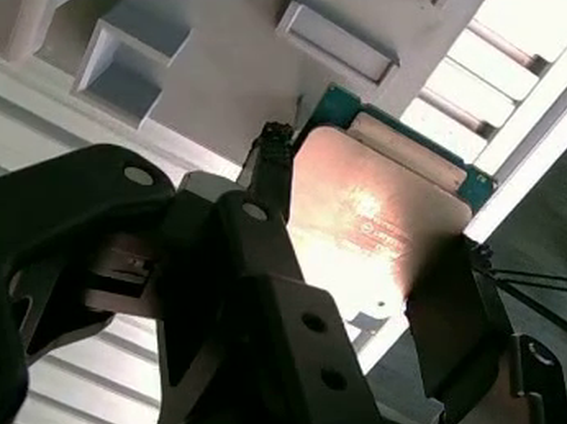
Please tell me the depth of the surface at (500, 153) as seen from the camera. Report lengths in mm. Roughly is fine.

338 mm.

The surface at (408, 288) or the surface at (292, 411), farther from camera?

The surface at (408, 288).

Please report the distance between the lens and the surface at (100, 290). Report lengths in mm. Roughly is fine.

104 mm.

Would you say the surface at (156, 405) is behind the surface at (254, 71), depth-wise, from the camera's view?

Yes.

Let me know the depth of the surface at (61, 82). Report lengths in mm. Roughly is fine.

340 mm.

